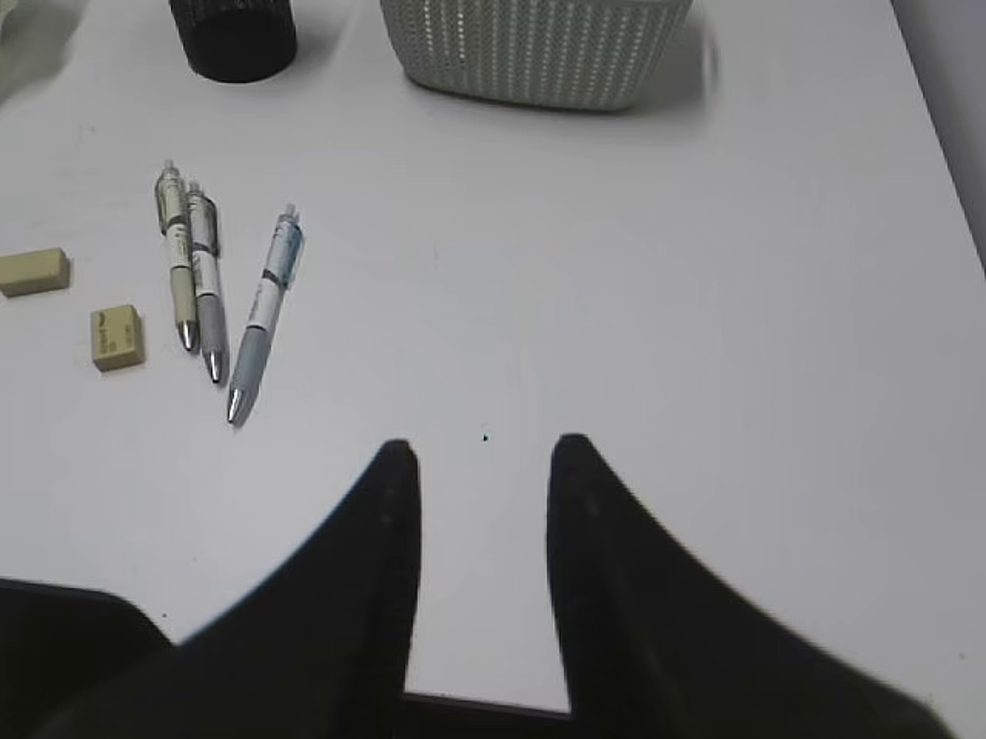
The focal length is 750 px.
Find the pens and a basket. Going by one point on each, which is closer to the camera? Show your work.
Pens: at (264, 308), depth ≈ 39.1 cm
Basket: at (532, 46), depth ≈ 45.7 cm
Comparison: 39.1 < 45.7
Closer: pens
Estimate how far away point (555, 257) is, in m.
0.425
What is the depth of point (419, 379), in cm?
37.7
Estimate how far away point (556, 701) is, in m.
0.297
